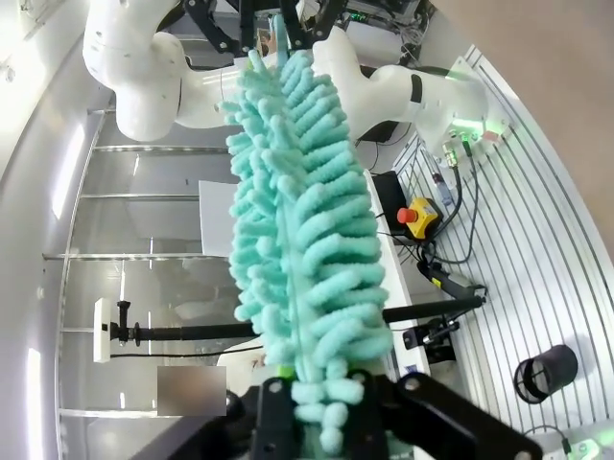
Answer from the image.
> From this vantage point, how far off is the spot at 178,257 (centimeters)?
Approx. 288.8 centimeters
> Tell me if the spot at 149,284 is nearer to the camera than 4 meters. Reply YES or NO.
YES
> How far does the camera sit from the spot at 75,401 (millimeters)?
Approx. 1939 millimeters
